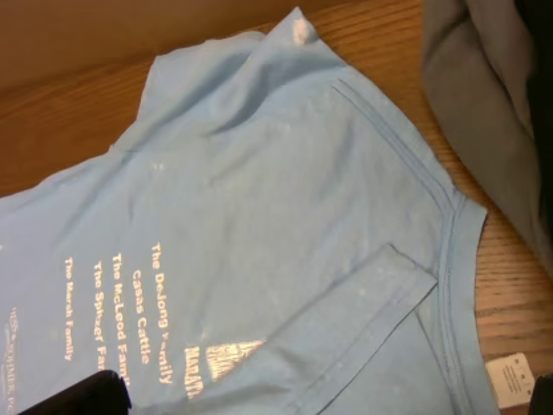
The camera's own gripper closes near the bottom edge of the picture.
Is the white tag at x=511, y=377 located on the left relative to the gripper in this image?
no
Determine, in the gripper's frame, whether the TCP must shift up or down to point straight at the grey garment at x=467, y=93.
up
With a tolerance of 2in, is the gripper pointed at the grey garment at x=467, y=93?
no
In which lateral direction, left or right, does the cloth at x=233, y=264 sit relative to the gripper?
left
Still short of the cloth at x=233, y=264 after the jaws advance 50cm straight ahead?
no
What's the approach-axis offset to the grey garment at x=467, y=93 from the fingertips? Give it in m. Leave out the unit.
0.194
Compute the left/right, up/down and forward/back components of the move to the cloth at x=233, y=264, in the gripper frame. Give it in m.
0.073 to the left, 0.082 down and 0.215 forward
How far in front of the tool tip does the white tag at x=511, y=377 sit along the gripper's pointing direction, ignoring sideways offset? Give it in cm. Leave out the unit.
12.1
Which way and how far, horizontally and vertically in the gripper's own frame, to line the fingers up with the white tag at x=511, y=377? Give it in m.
0.105 to the right and 0.105 down
